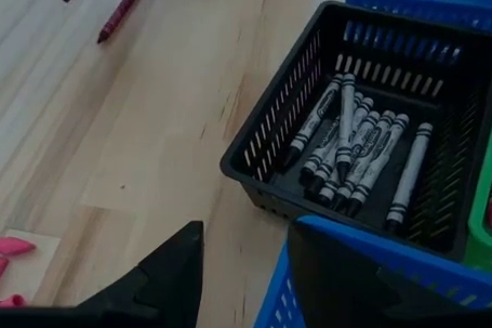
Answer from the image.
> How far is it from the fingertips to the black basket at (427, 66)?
The fingertips are 7.9 inches from the black basket at (427, 66).
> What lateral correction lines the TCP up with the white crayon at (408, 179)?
Maybe 4.0 inches to the right.
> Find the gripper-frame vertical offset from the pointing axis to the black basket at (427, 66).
In the gripper's frame, the vertical correction needed to align with the black basket at (427, 66) is 1.8 inches up.
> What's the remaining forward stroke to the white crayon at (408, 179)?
I'd say 3.9 inches.
